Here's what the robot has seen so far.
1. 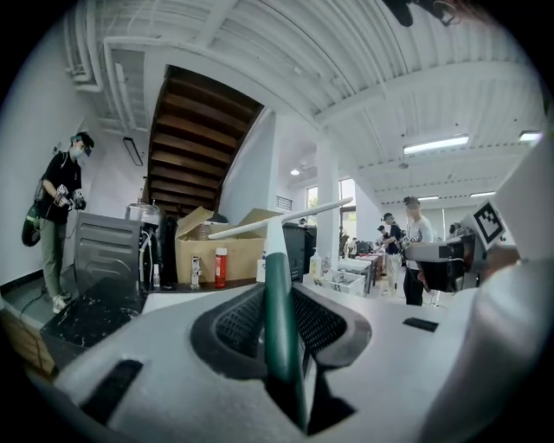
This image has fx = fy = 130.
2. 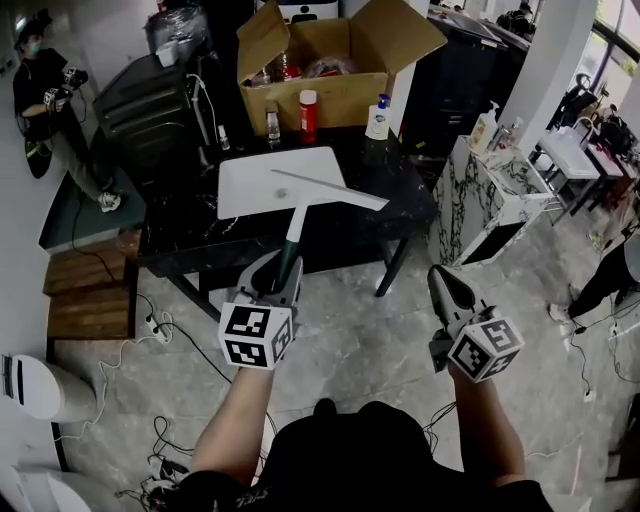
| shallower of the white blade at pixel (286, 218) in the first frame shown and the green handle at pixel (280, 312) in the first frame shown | The green handle |
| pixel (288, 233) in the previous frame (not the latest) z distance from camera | 1.50 metres |
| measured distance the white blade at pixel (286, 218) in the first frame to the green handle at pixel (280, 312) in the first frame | 0.11 metres |
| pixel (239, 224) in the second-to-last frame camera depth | 1.31 metres |
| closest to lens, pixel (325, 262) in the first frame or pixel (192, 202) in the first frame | Pixel (325, 262) in the first frame |
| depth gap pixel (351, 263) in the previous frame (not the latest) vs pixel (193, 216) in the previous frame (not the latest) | 1.04 metres |
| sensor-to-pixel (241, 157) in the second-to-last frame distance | 2.04 metres |
